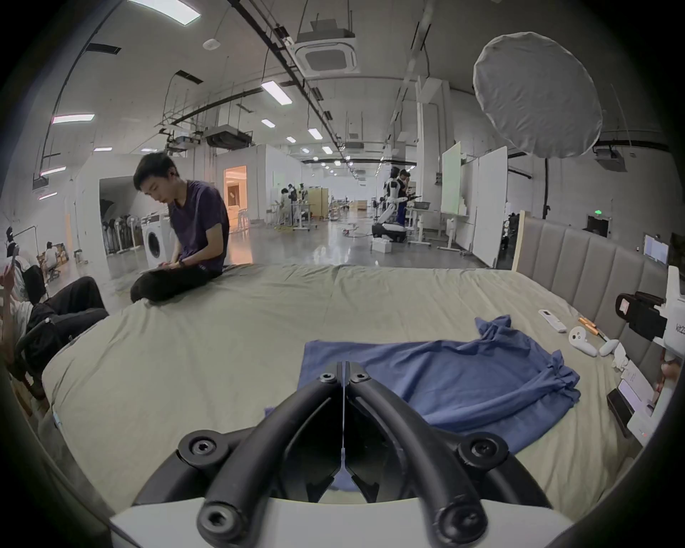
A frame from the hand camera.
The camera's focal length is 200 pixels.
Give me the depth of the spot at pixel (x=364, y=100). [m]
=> 4.99 m
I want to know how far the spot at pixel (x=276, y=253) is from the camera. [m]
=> 3.31 m
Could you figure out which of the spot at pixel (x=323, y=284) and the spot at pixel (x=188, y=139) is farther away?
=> the spot at pixel (x=188, y=139)
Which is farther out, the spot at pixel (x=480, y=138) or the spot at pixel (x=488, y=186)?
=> the spot at pixel (x=480, y=138)
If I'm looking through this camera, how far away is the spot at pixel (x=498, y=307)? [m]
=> 0.59 m
